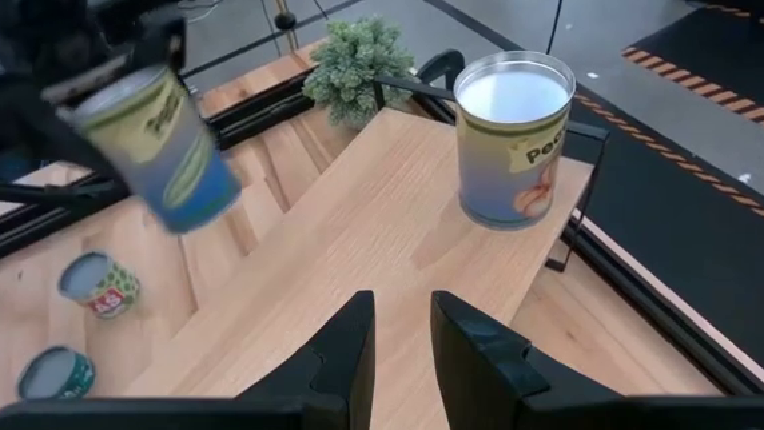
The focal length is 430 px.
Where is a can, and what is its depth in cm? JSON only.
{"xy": [513, 88], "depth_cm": 25.2}
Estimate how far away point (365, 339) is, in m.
0.079
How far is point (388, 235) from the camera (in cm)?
33.0
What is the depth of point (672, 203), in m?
1.410
